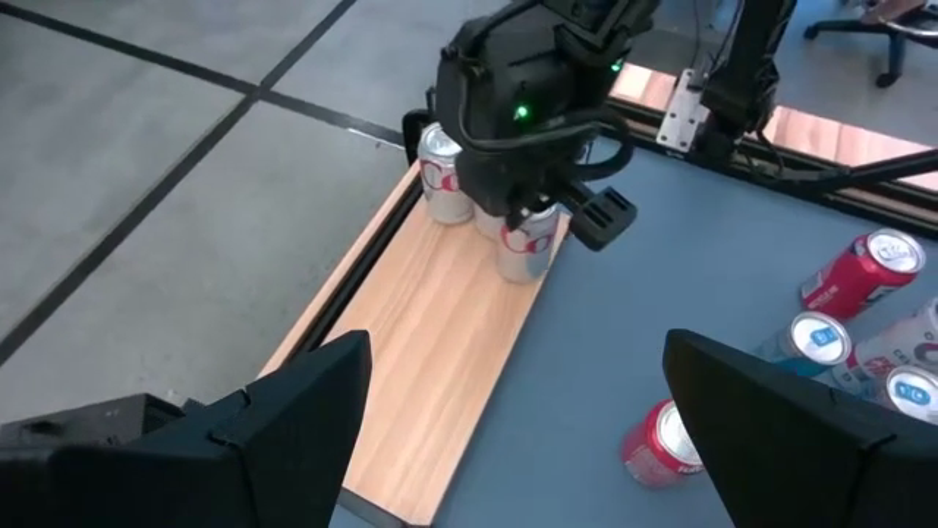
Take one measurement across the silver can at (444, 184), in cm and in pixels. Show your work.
Actual span ~ 12.5 cm
Edges: (432, 125), (453, 223)
Span in the image = sqrt((453 - 432)**2 + (223 - 125)**2) = 100 px
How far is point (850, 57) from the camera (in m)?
2.334
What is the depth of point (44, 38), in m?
2.427
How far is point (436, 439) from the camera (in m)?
0.492
